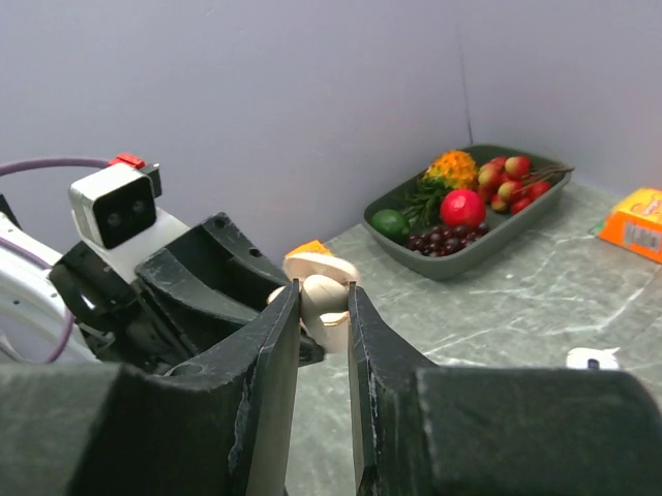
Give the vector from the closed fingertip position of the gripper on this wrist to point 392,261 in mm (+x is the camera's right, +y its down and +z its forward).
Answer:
(104, 11, 595)

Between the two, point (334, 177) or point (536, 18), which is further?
point (334, 177)

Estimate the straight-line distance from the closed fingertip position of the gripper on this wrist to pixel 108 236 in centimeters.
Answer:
16.8

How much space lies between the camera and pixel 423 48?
31.97 inches

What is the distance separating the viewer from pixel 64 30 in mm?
556

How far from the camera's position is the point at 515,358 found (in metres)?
0.526

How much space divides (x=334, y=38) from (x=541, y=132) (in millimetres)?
435

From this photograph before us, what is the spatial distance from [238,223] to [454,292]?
16.68 inches

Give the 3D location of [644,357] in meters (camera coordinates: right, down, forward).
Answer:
(0.365, 0.133, 0.479)

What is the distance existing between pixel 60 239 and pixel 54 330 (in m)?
0.299

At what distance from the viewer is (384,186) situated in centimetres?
91.0

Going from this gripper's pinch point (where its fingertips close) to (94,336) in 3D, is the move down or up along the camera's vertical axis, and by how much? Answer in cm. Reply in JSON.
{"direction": "down", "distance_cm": 6.1}

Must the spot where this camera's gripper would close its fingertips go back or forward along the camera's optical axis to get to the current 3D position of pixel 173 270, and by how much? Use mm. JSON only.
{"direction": "forward", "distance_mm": 98}

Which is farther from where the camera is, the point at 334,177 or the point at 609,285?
the point at 334,177

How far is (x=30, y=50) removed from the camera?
54.9 cm

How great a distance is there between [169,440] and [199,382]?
0.58 inches

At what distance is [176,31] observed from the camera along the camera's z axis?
614 millimetres

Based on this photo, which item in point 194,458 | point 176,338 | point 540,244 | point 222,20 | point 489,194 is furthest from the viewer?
point 489,194

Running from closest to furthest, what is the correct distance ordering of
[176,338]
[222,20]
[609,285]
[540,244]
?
[176,338], [609,285], [222,20], [540,244]

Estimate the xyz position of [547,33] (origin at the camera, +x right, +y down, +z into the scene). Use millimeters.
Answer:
(352, -357, 676)

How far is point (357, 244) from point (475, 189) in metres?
0.252

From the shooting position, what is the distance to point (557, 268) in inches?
24.59

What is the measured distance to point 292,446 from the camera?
0.516 metres

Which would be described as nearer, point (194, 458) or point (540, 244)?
point (194, 458)

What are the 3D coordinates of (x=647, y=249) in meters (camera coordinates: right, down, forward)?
(0.448, 0.006, 0.583)

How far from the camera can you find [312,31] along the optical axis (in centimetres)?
70.3

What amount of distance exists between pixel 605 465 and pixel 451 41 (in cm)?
94.3
